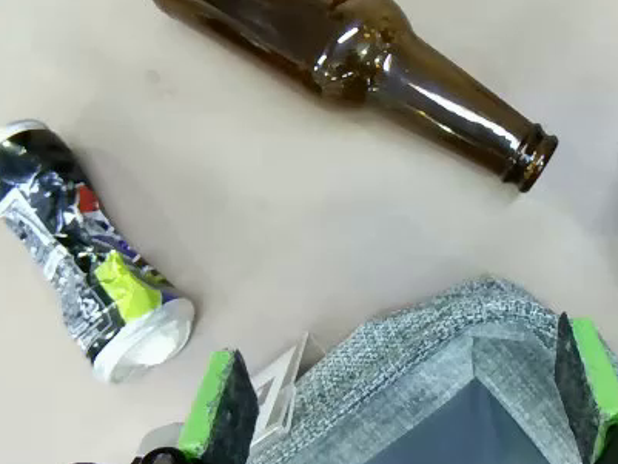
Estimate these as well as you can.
Of pixel (x=318, y=2) and the dark printed can seen at (x=76, y=245), which is a longer way from the camera? -> dark printed can seen at (x=76, y=245)
How far from the dark printed can seen at (x=76, y=245) is pixel (x=475, y=110)? In cm, please. Number only. -> 17.7
How far from the camera would you say pixel (x=475, y=110) is? In cm, please. Number only. -> 19.7
Tell me the distance from the viewpoint to pixel (x=53, y=342). In cm, please. Number only. -> 28.5
How far is pixel (x=419, y=416) from me, looking through this camera? In cm, please. Number only. -> 23.0
Which one is deeper in the image, pixel (x=298, y=68) or pixel (x=53, y=326)? -> pixel (x=53, y=326)
